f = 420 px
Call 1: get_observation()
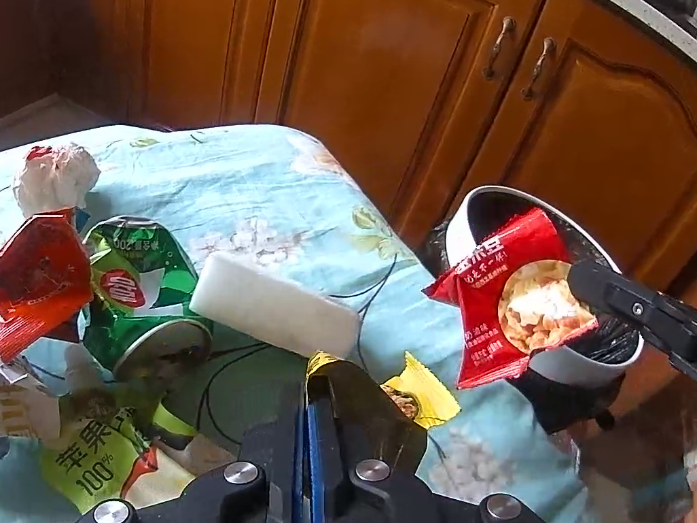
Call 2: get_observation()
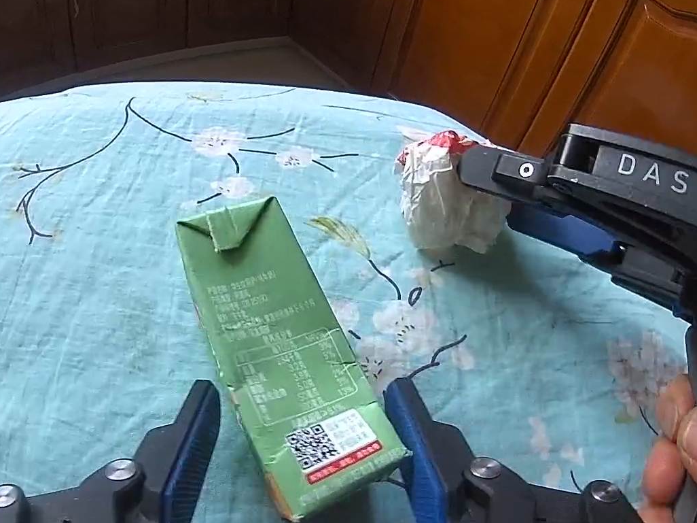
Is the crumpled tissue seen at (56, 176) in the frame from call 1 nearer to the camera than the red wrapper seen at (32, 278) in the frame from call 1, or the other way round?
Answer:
red wrapper
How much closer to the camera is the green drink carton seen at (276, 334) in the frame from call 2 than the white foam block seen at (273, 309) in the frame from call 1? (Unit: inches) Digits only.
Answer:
3.3
